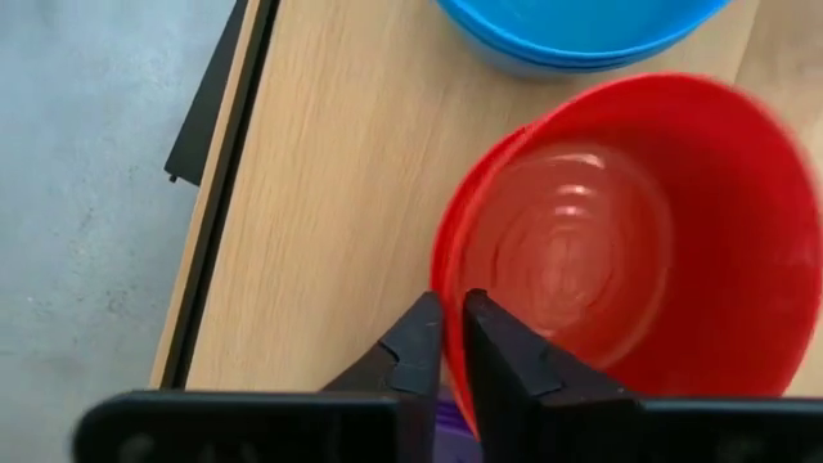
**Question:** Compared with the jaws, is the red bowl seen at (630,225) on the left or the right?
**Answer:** right

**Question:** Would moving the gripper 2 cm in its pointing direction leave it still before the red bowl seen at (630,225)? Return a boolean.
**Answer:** True

